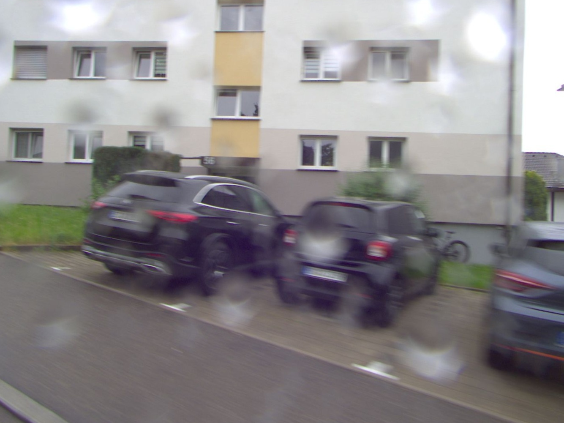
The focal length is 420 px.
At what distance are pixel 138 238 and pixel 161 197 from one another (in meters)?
0.58

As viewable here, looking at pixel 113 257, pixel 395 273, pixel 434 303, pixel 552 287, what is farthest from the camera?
pixel 434 303

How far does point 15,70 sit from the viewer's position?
14.3 metres

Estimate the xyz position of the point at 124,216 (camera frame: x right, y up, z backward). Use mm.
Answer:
(-2048, -56, -5394)

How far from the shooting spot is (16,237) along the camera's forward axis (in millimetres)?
7396

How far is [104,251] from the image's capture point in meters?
5.28

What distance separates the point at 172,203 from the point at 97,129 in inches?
401

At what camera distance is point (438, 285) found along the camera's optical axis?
734 cm

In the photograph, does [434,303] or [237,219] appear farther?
[434,303]

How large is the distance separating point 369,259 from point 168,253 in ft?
8.04

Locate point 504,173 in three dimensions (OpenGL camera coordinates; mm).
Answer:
(6735, 1097, -12641)

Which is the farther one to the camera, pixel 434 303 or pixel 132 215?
pixel 434 303

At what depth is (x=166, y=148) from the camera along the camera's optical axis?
1361cm

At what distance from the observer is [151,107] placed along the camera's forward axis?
13.7 m

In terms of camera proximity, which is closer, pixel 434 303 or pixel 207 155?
pixel 434 303

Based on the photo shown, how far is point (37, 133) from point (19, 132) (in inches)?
22.7

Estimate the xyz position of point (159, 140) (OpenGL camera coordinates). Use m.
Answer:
(-4.14, 2.31, -13.97)

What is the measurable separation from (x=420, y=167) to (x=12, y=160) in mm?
13686

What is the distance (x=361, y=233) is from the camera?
202 inches

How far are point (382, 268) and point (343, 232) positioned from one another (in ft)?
2.06

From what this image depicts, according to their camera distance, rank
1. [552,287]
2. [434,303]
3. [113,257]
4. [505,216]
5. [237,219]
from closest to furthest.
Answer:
1. [552,287]
2. [113,257]
3. [237,219]
4. [434,303]
5. [505,216]

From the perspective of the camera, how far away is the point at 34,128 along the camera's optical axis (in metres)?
14.1

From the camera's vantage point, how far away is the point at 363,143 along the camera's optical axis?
13.0 metres
